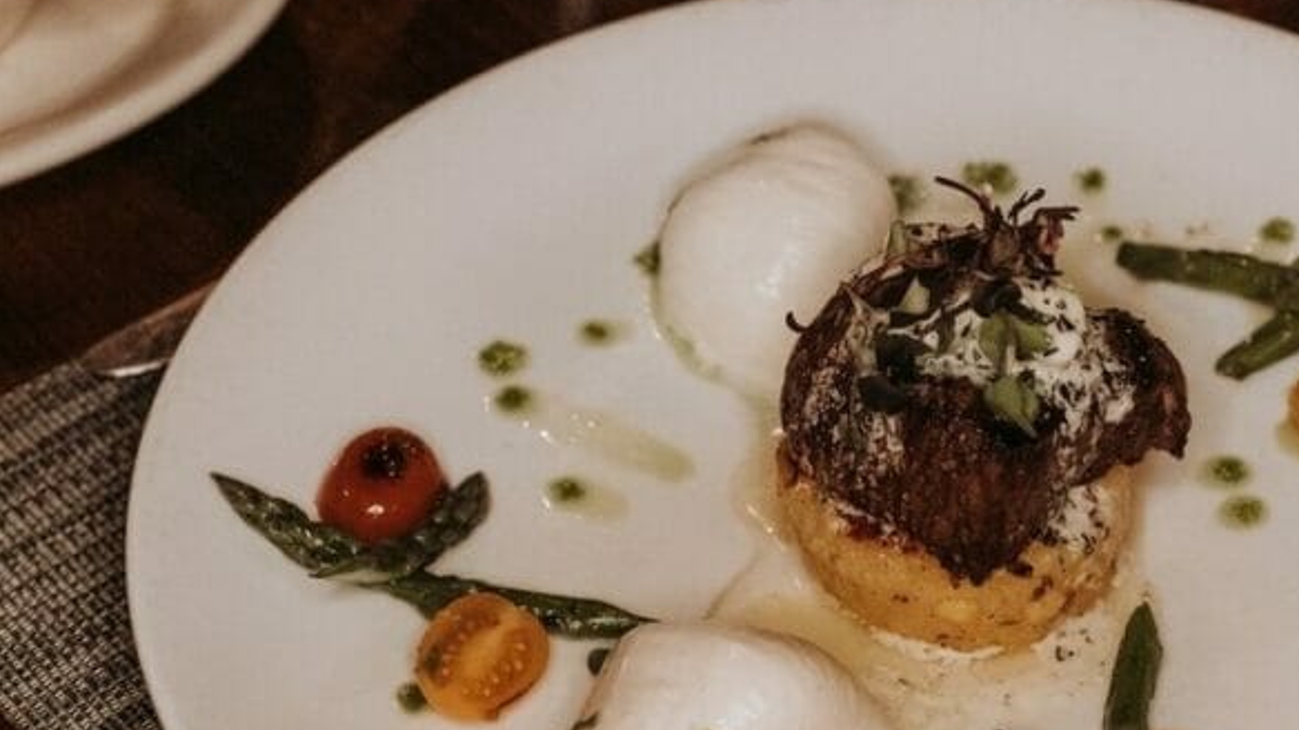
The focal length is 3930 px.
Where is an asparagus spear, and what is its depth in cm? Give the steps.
Position in the image: (414, 559)
Opposite edges: (214, 481), (639, 622)
Apparent size = √((639 - 214)² + (622 - 481)²) = 448 px
True size ≈ 8.6 cm
Depth = focal length × true size / apparent size = 3930 × 8.6 / 448 = 75.4 cm
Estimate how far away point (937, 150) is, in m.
0.868
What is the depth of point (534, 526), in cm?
78.2
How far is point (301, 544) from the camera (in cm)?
76.1
